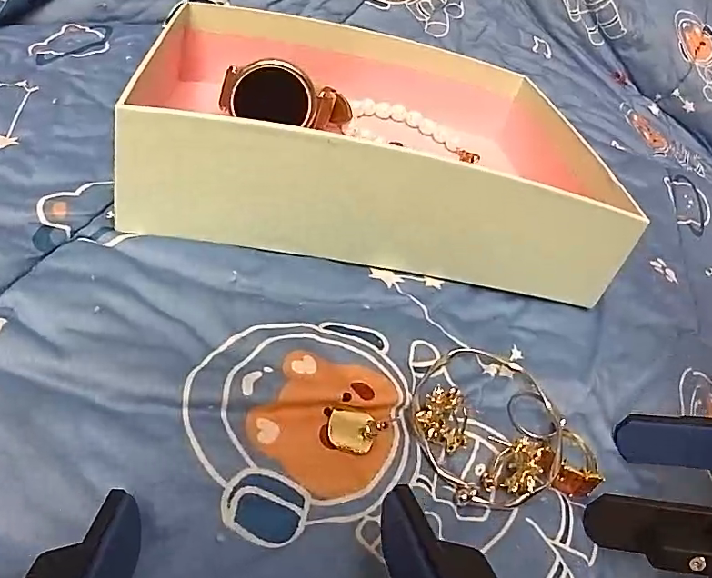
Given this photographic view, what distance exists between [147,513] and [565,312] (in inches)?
7.12

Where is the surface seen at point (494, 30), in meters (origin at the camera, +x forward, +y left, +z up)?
(0.450, -0.129, 0.230)

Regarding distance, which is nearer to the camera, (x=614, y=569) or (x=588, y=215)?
(x=614, y=569)

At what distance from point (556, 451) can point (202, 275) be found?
12.7 cm

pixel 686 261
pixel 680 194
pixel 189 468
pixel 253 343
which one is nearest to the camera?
pixel 189 468

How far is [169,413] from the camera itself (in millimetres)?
131

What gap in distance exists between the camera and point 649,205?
0.358 m

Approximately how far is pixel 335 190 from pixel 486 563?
0.126 m

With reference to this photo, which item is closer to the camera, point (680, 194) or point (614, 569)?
point (614, 569)

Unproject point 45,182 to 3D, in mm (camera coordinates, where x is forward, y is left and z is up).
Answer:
(185, 114, 43)

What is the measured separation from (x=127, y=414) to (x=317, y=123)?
0.563ft

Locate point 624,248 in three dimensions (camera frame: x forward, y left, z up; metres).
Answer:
(0.208, -0.109, 0.019)

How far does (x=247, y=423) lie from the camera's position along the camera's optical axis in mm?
137

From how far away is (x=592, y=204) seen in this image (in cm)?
19.3

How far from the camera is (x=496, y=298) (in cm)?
21.6

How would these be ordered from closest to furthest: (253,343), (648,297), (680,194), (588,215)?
(253,343) → (588,215) → (648,297) → (680,194)

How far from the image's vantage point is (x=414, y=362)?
17.3 cm

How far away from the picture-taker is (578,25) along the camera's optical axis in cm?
48.4

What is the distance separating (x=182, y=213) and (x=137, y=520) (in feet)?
0.351

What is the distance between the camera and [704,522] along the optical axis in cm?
11.9

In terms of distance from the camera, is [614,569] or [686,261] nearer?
[614,569]

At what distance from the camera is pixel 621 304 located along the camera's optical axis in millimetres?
248

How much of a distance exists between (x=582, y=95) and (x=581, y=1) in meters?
0.110
